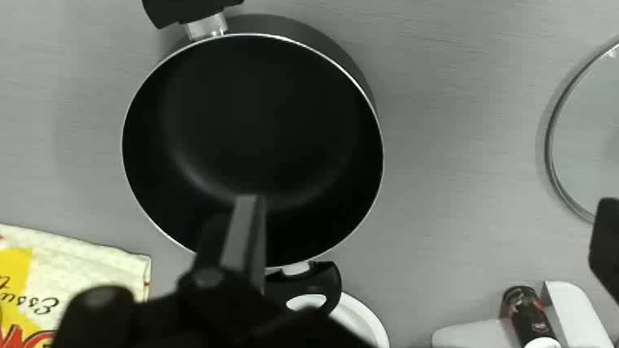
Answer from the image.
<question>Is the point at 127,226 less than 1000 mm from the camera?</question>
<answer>Yes.</answer>
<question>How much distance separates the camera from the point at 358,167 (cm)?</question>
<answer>About 63.2 cm.</answer>
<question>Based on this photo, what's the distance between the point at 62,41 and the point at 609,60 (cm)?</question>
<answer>About 55.9 cm.</answer>
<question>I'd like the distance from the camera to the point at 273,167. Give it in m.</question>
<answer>About 0.675 m.</answer>
